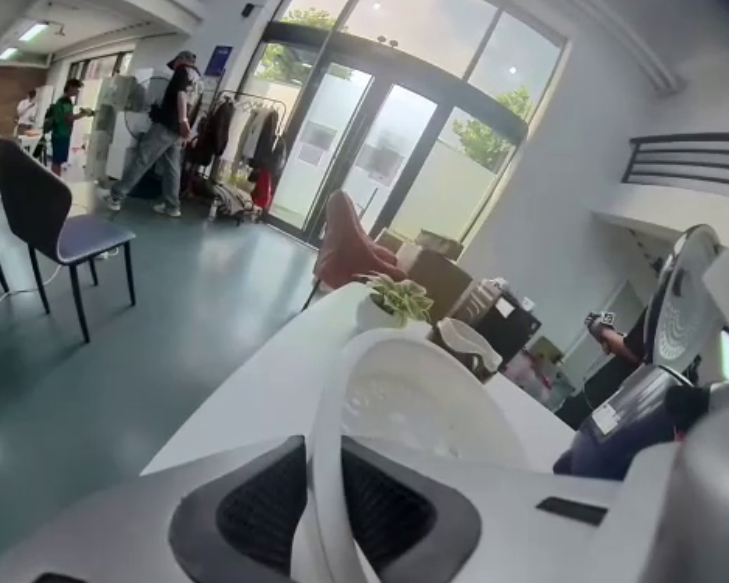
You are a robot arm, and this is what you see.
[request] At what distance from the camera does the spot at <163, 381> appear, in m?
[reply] Approx. 0.719 m.
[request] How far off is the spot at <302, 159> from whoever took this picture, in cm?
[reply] Approx. 279.5 cm.
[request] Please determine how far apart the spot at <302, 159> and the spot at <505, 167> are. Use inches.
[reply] Approx. 98.1 in.
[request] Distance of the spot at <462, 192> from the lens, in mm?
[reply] Approx. 2801 mm.
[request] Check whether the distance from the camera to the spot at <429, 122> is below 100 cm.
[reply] No.
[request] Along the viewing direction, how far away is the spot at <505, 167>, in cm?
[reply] Approx. 260.8 cm.
